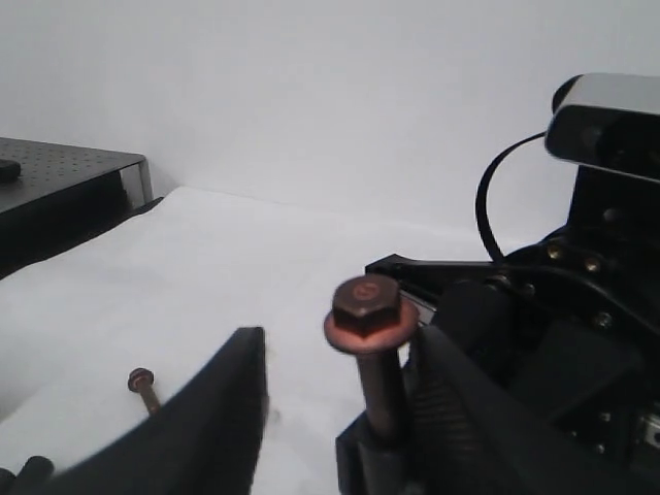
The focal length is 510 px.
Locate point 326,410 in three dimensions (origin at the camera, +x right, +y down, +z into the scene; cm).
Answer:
(-0.3, 13.8, 38.2)

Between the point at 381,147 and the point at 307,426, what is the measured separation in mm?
402

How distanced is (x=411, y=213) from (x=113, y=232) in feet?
1.30

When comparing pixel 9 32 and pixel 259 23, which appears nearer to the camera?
pixel 259 23

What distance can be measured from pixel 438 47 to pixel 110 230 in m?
0.47

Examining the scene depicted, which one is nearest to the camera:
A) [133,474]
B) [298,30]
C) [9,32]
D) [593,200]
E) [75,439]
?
[133,474]

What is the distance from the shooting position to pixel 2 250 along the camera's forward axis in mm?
599

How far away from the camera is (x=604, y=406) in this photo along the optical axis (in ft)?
0.46

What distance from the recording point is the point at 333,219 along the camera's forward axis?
0.71m

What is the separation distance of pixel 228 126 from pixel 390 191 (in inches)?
10.04

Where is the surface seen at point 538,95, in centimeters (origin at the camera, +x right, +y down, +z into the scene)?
(23.6, -14.8, 58.2)

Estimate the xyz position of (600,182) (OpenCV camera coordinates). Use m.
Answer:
(0.102, -0.017, 0.194)

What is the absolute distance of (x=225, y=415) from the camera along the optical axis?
0.270 ft

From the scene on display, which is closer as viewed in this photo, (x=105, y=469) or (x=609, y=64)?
(x=105, y=469)

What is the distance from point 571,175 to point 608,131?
468 mm

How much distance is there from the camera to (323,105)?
0.68 m

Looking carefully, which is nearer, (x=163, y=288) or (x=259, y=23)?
(x=163, y=288)

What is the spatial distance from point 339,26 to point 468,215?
0.29 meters

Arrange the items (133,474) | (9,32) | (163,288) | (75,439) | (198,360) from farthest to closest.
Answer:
(9,32)
(163,288)
(198,360)
(75,439)
(133,474)

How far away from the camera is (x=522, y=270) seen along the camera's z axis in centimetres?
18.5

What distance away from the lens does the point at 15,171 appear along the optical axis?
0.70 metres

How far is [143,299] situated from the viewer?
1.707ft

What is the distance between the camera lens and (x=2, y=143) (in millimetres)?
854
